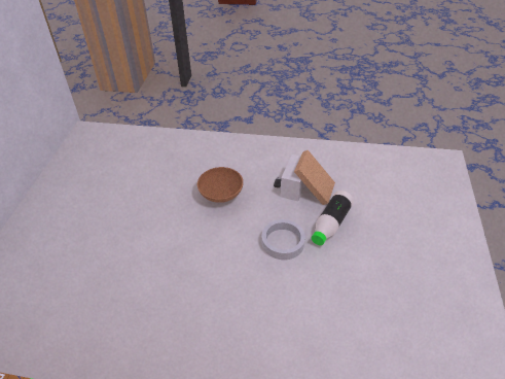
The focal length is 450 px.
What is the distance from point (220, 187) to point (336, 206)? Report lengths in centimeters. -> about 29.4 cm
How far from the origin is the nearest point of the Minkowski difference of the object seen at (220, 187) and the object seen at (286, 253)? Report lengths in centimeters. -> about 10.9 cm
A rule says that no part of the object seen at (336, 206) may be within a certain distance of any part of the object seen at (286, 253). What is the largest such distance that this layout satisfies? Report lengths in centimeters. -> about 1.3 cm
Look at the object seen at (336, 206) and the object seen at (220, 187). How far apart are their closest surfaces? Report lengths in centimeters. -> about 19.3 cm
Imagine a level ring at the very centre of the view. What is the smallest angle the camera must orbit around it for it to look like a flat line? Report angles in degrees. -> about 45°
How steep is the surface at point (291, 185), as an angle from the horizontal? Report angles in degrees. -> about 89°
